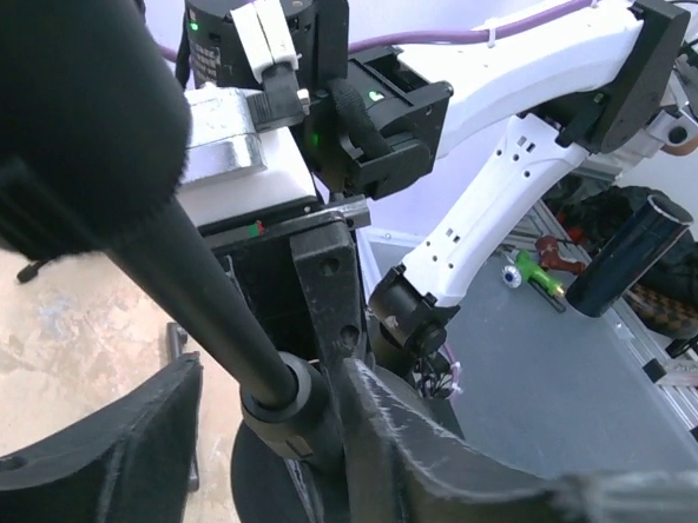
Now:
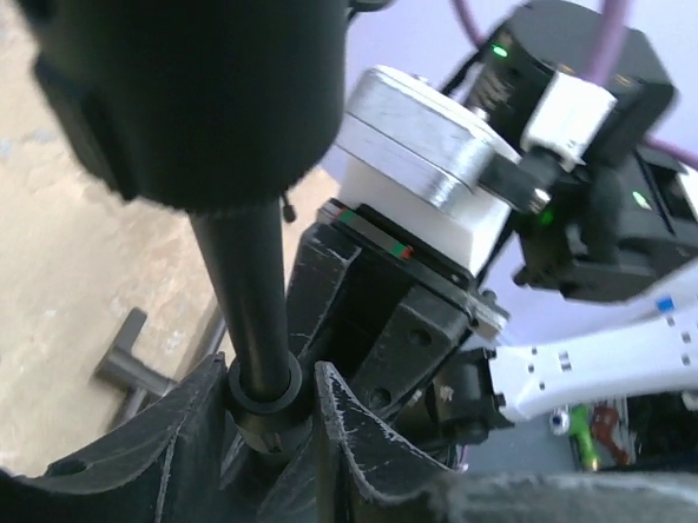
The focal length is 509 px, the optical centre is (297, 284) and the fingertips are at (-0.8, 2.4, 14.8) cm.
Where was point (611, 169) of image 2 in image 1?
[338, 78]
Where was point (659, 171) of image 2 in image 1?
[380, 62]
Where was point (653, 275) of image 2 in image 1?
[420, 143]
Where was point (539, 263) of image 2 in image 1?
[338, 182]
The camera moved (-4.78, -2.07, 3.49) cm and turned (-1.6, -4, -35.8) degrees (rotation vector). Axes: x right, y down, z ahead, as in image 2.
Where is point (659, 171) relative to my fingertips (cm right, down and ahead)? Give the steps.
Same point in image 1: (380, 62)
Lens distortion: small
With the camera's turn undone = (380, 62) rotated by (1.6, 4, 35.8) degrees = (539, 146)
Shift in x = 539 - 659 = -120 px
Pixels from centre = 539 - 297 = 242 px
Depth = (focal length * move right - pixels from centre * move ahead) / shift = (509 * (-4.78) - 242 * 3.49) / (-120) = (-2433.02 - 844.58) / (-120) = -3277.6 / (-120) = 27.3 cm
Right of the camera ≈ 19.7 cm
Down from the camera ≈ -6.2 cm
From the fingertips = (right, down, depth) - fingertips = (19.7, -6.2, 27.3) - (-0.8, 2.4, 14.8) = (20.5, -8.6, 12.5) cm
Would closing now pinch that exact spot? no
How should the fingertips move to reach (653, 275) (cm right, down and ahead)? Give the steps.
Same point in image 1: (420, 143)
Lens distortion: small
With the camera's turn undone = (420, 143) rotated by (1.6, 4, 35.8) degrees = (523, 238)
Shift in x = 523 - 653 = -130 px
Pixels from centre = 523 - 297 = 226 px
Depth = (focal length * move right - pixels from centre * move ahead) / shift = (509 * (-4.78) - 226 * 3.49) / (-130) = (-2433.02 - 788.74) / (-130) = -3221.76 / (-130) = 24.8 cm
Right of the camera ≈ 17.6 cm
Down from the camera ≈ -0.5 cm
From the fingertips = (right, down, depth) - fingertips = (17.6, -0.5, 24.8) - (-0.8, 2.4, 14.8) = (18.4, -2.9, 10.0) cm
Would closing now pinch that exact spot? no
